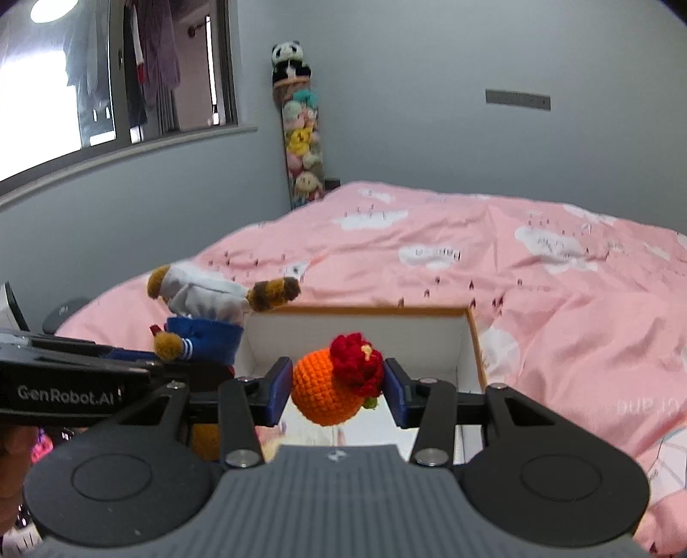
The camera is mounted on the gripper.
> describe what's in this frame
A gripper holds an orange crocheted ball with a red flower on it in front of a white open box, with a striped-tailed plush beside it and a bed with pink bedding behind.
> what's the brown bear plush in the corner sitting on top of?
It's a black-and-white panda, not a brown bear, and it's on top of a tall clear tube of plush toys.
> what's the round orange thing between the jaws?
crocheted ball with a red flower
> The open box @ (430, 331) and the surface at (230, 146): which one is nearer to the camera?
Of the open box @ (430, 331) and the surface at (230, 146), the lower depth value goes to the open box @ (430, 331).
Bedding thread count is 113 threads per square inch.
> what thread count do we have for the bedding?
It's 113 threads per square inch.
